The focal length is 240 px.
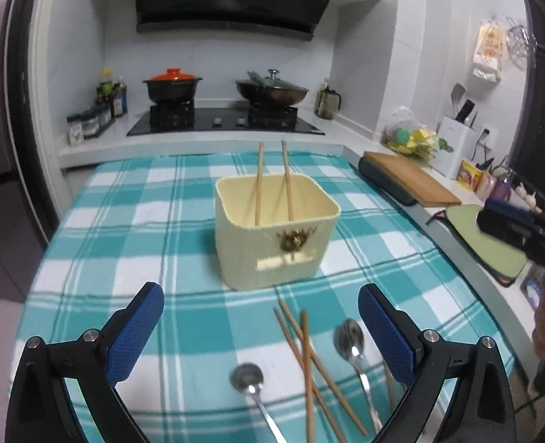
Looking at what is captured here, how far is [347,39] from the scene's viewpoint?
95.3 cm

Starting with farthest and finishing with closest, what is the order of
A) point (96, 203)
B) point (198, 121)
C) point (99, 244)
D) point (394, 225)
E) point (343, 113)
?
point (343, 113) → point (198, 121) → point (394, 225) → point (96, 203) → point (99, 244)

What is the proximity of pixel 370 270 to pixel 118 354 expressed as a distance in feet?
1.39

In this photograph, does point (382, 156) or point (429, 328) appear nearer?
point (429, 328)

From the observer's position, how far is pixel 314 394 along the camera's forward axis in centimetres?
22.5

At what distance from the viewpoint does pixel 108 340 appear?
6.0 cm

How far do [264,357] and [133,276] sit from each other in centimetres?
23.2

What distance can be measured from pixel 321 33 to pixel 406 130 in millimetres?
764

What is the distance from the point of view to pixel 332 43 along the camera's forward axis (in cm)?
105.8

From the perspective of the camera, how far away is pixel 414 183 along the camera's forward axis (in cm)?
58.5

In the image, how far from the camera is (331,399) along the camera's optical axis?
0.22 m

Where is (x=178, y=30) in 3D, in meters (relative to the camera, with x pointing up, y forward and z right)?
(0.941, 0.811, -0.445)

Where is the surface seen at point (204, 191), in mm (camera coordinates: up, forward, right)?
(70, 540, -159)

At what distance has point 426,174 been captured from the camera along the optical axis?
0.69 m

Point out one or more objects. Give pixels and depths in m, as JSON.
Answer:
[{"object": "pale yellow square plastic box", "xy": [274, 228], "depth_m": 0.280}, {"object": "crossed thin wooden chopsticks", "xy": [309, 371], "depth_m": 0.245}]

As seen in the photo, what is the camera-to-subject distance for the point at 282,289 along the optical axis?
35.3 centimetres

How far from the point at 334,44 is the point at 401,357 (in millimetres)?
1499

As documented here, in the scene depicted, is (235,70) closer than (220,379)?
No
